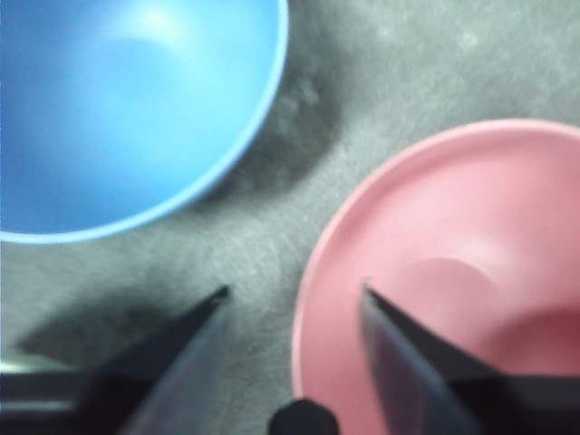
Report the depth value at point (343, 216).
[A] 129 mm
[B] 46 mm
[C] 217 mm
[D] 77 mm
[A]
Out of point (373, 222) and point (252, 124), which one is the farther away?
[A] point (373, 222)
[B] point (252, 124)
[A]
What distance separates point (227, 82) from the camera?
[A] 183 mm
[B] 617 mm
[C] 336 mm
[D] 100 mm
[A]
